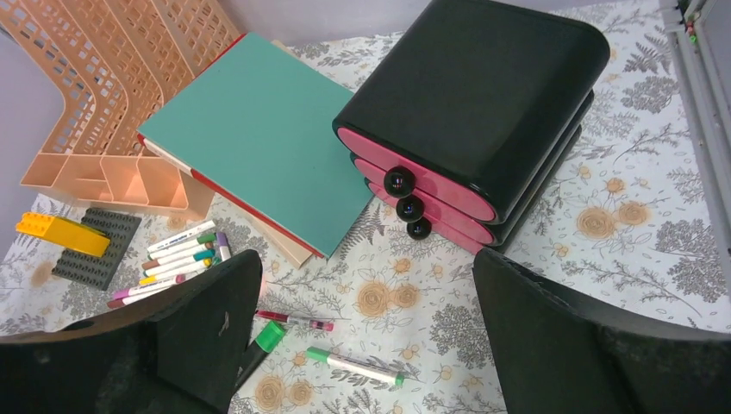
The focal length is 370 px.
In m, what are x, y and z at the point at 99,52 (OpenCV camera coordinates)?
(-0.474, -0.280, 0.648)

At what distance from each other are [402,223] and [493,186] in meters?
0.214

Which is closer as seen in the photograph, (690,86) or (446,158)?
(446,158)

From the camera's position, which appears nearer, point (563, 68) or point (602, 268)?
point (563, 68)

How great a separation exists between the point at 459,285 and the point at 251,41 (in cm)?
47.6

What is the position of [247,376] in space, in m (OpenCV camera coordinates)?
(-0.152, 0.207, 0.466)

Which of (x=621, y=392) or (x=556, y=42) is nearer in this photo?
(x=621, y=392)

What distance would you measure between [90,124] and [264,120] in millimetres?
412

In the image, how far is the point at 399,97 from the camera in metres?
0.350

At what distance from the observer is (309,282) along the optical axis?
1.651 ft

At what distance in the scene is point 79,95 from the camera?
70.2cm

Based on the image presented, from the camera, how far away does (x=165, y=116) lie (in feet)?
1.650

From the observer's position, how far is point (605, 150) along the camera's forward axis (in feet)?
1.528

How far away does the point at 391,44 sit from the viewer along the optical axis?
640 mm

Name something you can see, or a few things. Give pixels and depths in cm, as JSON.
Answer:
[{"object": "red pen", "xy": [294, 322], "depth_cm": 47.5}, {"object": "grey baseplate", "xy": [117, 239], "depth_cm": 62.4}, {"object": "yellow brick", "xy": [62, 234], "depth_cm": 55.7}, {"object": "green-capped marker", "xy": [355, 366], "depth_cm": 43.3}]

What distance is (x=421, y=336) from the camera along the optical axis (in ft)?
1.431

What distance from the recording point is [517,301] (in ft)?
0.343

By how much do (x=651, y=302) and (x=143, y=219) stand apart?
0.732m
